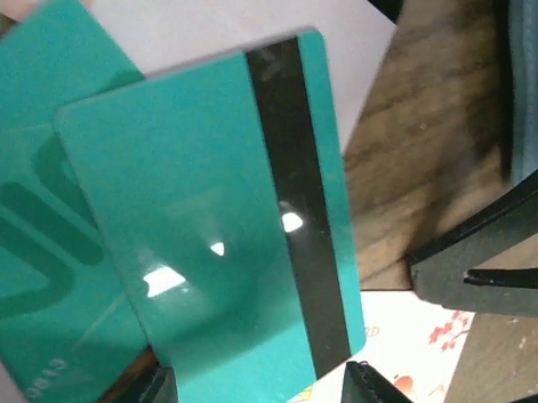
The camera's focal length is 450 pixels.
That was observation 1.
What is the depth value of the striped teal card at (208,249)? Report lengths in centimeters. 9.0 centimetres
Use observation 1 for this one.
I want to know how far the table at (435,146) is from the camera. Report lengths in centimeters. 12.2 centimetres
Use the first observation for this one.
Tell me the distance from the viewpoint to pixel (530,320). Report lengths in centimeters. 18.4 centimetres
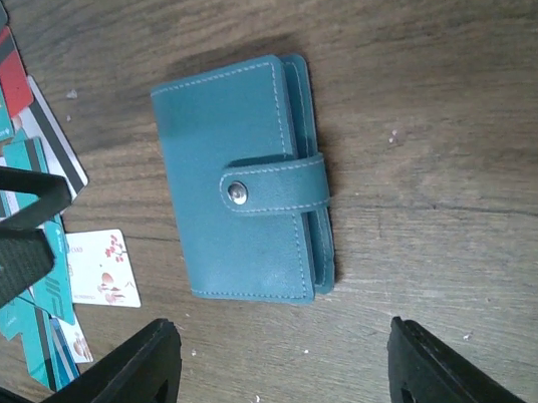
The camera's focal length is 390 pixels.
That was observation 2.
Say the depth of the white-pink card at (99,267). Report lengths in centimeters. 27.3 centimetres
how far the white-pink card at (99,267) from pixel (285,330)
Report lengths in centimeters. 14.6 centimetres
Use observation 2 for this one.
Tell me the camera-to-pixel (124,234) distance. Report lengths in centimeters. 25.2 centimetres
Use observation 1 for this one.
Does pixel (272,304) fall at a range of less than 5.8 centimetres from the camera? Nope
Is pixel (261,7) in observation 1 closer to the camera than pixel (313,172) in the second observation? Yep
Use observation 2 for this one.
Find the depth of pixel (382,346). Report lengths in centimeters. 17.3 centimetres
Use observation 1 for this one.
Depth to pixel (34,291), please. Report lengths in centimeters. 7.3 centimetres
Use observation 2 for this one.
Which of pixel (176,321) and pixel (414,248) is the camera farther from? Pixel (176,321)
